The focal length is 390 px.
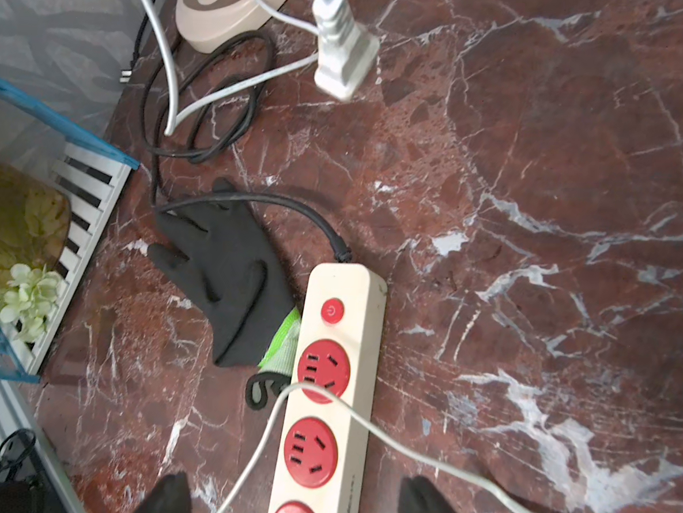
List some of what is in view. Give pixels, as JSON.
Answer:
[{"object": "thin white cord", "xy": [426, 455]}]

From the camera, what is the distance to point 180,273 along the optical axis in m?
0.345

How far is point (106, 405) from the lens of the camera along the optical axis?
14.59 inches

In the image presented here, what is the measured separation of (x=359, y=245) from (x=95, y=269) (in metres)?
0.363

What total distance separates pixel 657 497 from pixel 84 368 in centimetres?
48.3

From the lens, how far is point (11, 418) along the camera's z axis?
1.466 feet

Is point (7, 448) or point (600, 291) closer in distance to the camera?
point (600, 291)

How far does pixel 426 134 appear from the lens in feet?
0.967

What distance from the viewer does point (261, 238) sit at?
1.060 feet

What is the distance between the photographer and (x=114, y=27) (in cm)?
59.1

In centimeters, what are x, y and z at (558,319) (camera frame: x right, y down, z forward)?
(11.3, 3.2, 22.4)

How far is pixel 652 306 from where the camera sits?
0.208 m

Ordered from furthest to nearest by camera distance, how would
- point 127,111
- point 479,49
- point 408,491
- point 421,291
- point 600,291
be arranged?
point 127,111 → point 479,49 → point 421,291 → point 600,291 → point 408,491

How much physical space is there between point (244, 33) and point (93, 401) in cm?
41.0

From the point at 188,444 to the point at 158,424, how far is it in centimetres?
4.5

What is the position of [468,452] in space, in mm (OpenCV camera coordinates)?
(68, 100, 221)

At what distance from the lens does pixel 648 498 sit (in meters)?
0.188

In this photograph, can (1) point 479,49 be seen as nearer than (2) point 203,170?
Yes
